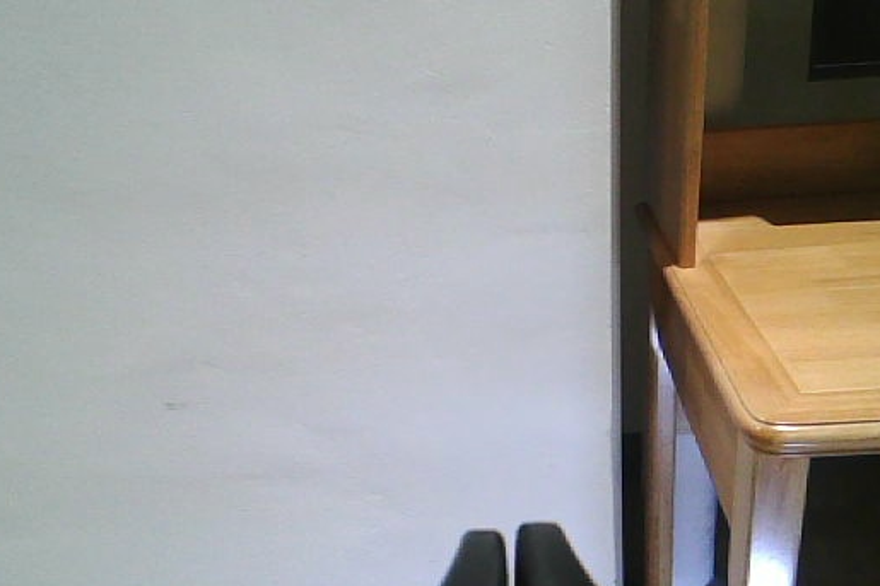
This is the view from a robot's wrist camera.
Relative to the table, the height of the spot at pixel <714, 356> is 0.000 metres.
